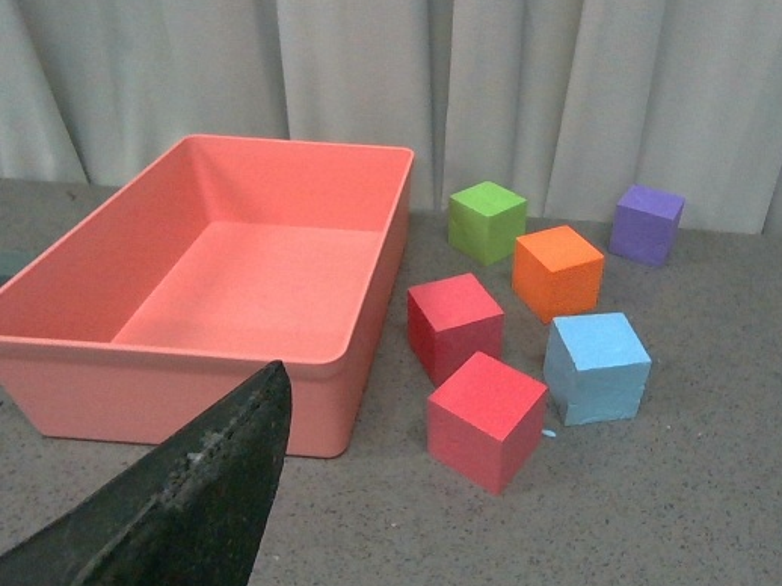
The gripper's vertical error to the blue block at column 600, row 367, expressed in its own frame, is 20 centimeters down.
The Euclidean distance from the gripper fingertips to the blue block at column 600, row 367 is 34 centimeters.
